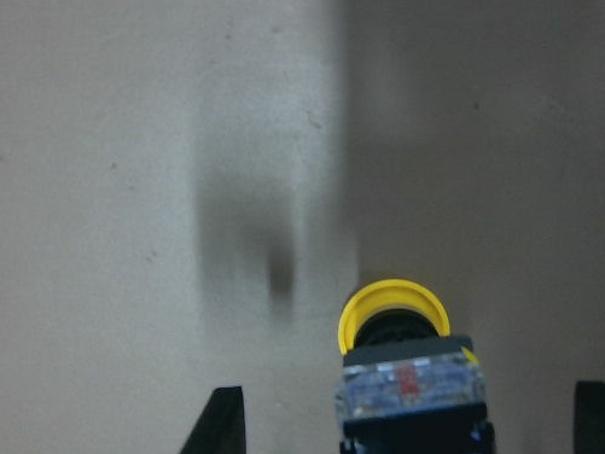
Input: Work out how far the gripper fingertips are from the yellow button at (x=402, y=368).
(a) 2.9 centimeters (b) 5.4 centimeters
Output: a
